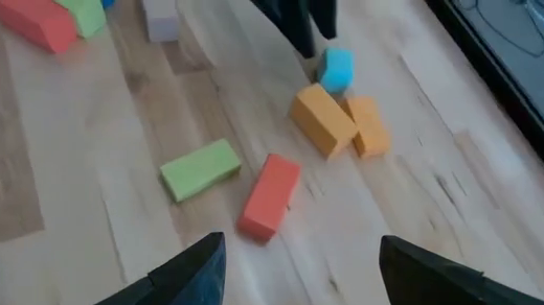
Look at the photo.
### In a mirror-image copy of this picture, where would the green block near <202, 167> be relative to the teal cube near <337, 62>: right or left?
Right

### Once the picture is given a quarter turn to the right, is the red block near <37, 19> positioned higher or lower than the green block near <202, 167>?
Higher

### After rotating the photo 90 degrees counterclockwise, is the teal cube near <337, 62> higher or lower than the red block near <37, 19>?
Higher

